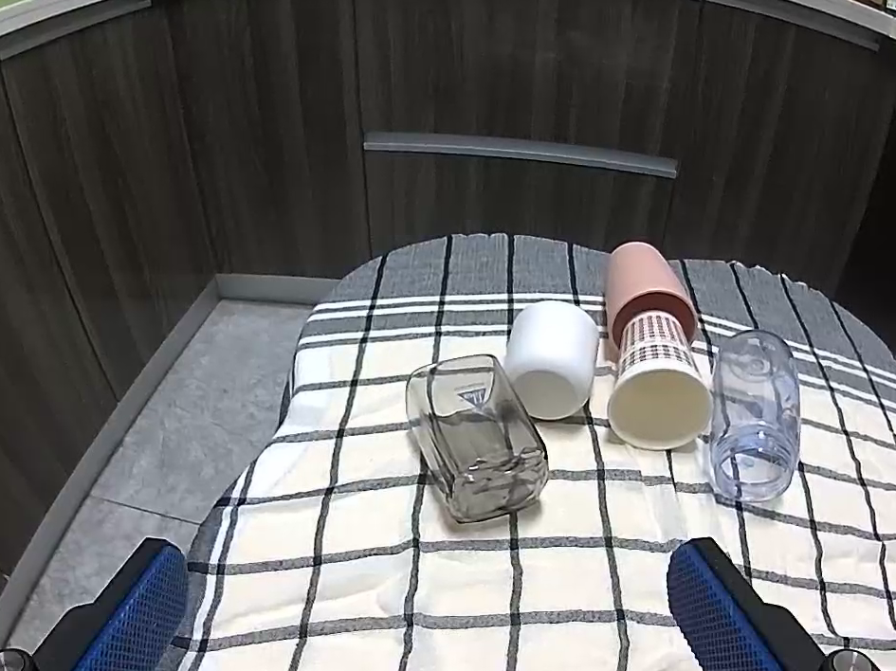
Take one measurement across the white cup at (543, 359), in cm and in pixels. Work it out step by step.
True size ~ 6.3 cm
Edges: (506, 352), (595, 369)
Apparent size = sqrt((595 - 506)**2 + (369 - 352)**2) = 91 px
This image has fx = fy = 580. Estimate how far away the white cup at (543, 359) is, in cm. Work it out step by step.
Depth = focal length * true size / apparent size = 580 * 6.3 / 91 = 40.2 cm
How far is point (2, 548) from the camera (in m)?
0.691
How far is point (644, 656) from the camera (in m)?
0.282
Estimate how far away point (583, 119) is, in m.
0.941
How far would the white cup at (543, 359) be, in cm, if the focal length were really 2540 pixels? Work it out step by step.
Depth = focal length * true size / apparent size = 2540 * 6.3 / 91 = 175.8 cm
